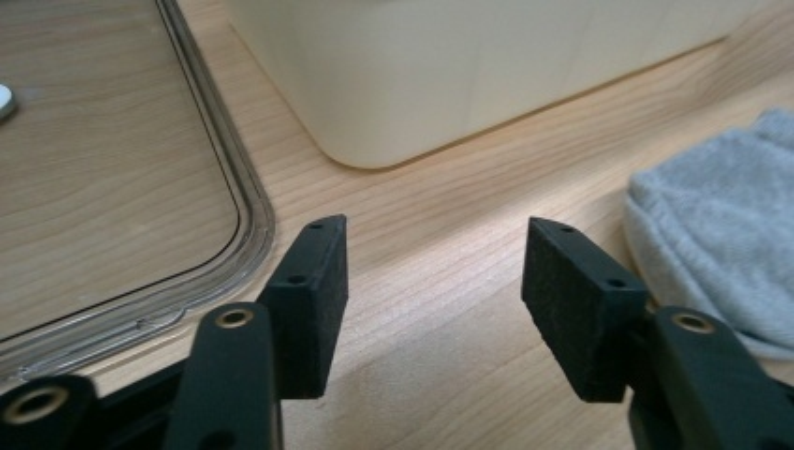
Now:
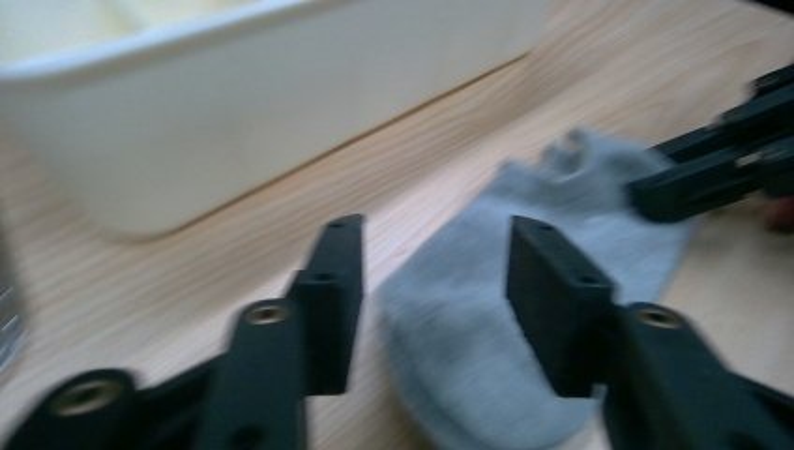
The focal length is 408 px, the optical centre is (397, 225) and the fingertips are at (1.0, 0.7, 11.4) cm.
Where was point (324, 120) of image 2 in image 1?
[540, 77]
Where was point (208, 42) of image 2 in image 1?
out of view
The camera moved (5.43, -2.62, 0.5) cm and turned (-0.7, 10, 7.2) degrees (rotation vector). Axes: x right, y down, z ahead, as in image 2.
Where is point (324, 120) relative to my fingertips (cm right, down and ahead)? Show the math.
Same point in image 1: (540, 77)
Lens distortion: small
With the camera's turn undone = (540, 77) rotated by (0.7, -10, -7.2) degrees = (446, 66)
Disparity in x = 446 - 324 = 122 px
Pixels from centre = 446 - 397 = 49 px
Depth = (focal length × move right - pixels from centre × move ahead) / disparity = (408 × 5.43 - 49 × 0.5) / 122 = (2215.44 - 24.5) / 122 = 2190.94 / 122 = 18.0 cm
Right of the camera = (x - centre x) × depth / focal length = (324 - 397) × 18.0 / 408 = -3.2 cm
Down from the camera = (y - centre y) × depth / focal length = (120 - 225) × 18.0 / 408 = -4.6 cm
Offset = (right, down, depth) - fingertips = (-3.2, -4.6, 18.0) - (1.0, 0.7, 11.4) = (-4.2, -5.3, 6.6) cm
Would closing now pinch that exact spot? no
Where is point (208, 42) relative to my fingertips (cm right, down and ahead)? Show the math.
Same point in image 1: out of view, so can't triangulate
Estimated depth ≈ 12.1 cm
Right of the camera = (x - centre x) × depth / focal length = (208 - 397) × 12.1 / 408 = -5.6 cm
Down from the camera = (y - centre y) × depth / focal length = (42 - 225) × 12.1 / 408 = -5.4 cm
Offset = (right, down, depth) - fingertips = (-5.6, -5.4, 12.1) - (1.0, 0.7, 11.4) = (-6.6, -6.1, 0.7) cm
Would closing now pinch that exact spot? no
